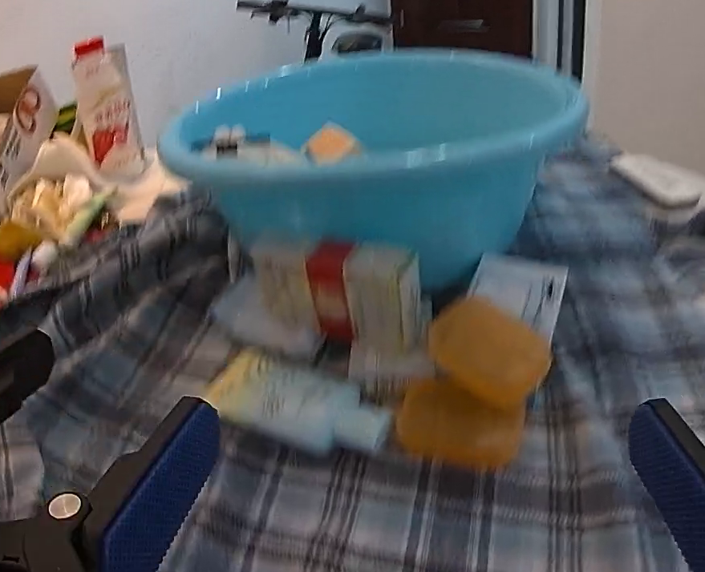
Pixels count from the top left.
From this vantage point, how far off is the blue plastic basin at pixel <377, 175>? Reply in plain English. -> The depth at the blue plastic basin at pixel <377, 175> is 21.2 cm.
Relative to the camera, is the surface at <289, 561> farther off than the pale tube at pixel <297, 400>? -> no
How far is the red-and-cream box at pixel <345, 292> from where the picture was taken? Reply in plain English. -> From the lens, the red-and-cream box at pixel <345, 292> is about 25.3 cm away.
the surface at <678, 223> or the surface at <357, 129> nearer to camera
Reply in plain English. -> Checking the surface at <678, 223> against the surface at <357, 129>, the one with less depth is the surface at <678, 223>.
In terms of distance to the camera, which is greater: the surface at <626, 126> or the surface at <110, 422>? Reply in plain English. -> Between the surface at <626, 126> and the surface at <110, 422>, the greater distance from the camera belongs to the surface at <626, 126>.
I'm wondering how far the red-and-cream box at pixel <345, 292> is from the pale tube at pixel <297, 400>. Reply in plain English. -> The pale tube at pixel <297, 400> and the red-and-cream box at pixel <345, 292> are 6.1 cm apart.
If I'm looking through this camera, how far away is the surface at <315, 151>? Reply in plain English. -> The camera is separated from the surface at <315, 151> by 38.7 cm.
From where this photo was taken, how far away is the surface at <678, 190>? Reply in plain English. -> The distance between the lens and the surface at <678, 190> is 38.4 cm.
